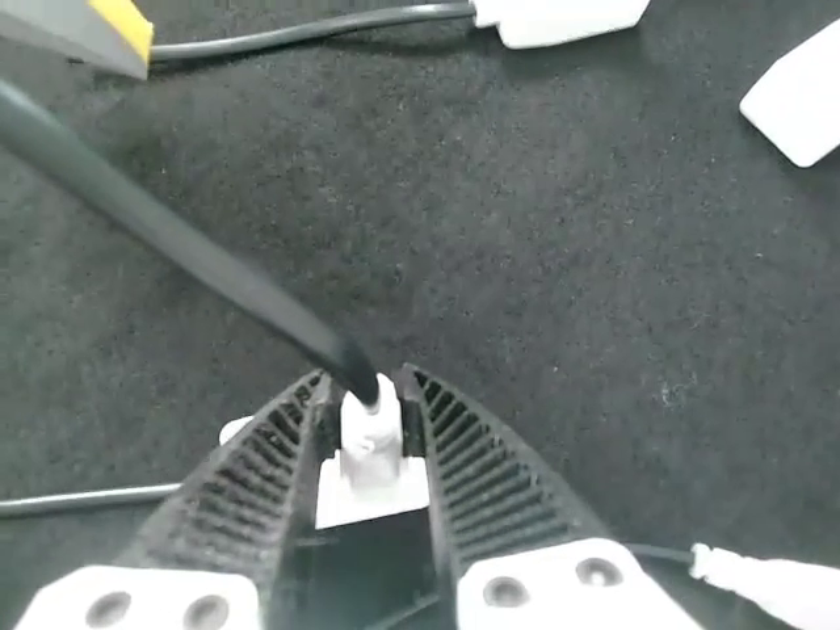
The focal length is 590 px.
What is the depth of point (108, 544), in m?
0.15
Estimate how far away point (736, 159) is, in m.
0.18
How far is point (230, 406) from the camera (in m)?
0.16
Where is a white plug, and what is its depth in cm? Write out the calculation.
Location: (526, 22)
Endpoints: (475, 24), (635, 24)
Size in the image = 635 - 475 = 160 px
Physical size ≈ 5.2 cm
Depth = focal length · physical size / size in the image = 590 · 5.2 / 160 = 19.2 cm
